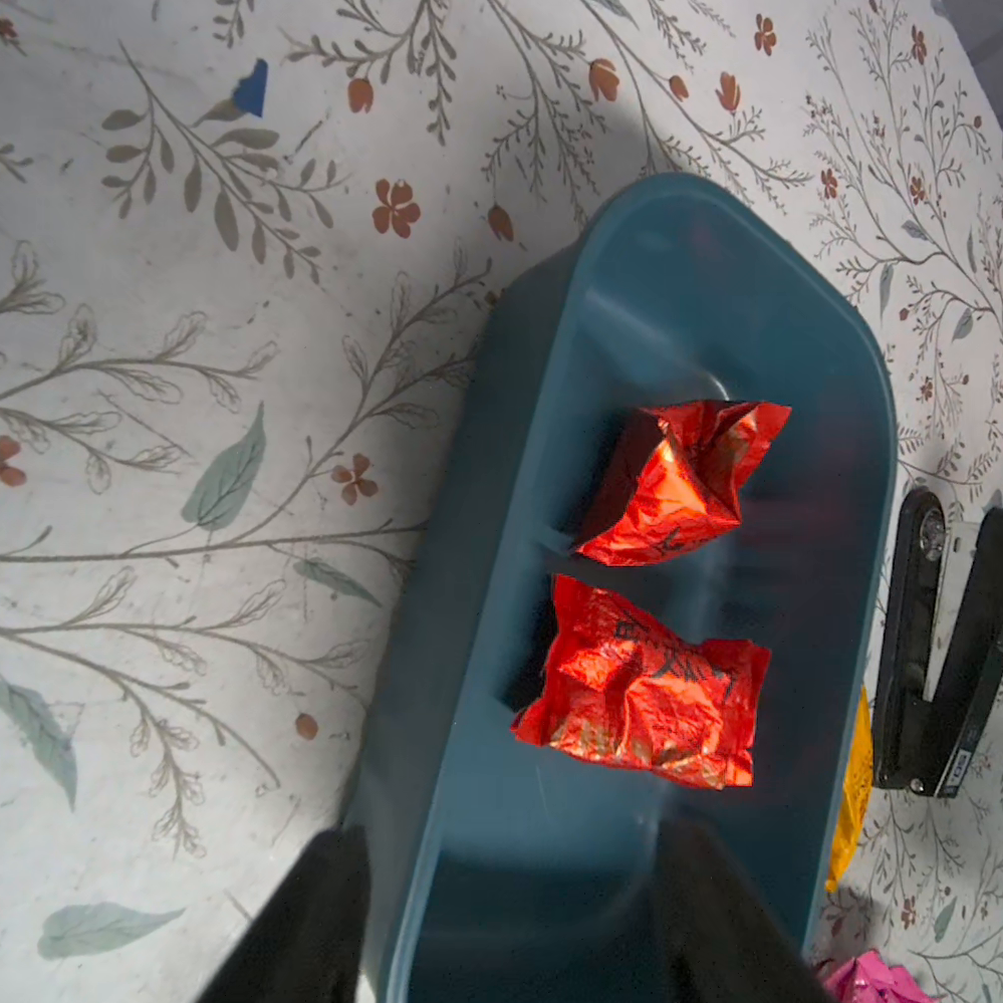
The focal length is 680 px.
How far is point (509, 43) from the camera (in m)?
0.232
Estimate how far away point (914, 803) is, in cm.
40.2
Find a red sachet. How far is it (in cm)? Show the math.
Pixel: (647, 699)
Opposite edges: (629, 767), (668, 630)
Apparent size = sqrt((668 - 629)^2 + (767 - 630)^2) = 142 px
Real size: about 4.5 cm
Depth = focal length * real size / apparent size = 680 * 4.5 / 142 = 21.5 cm
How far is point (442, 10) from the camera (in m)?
0.217
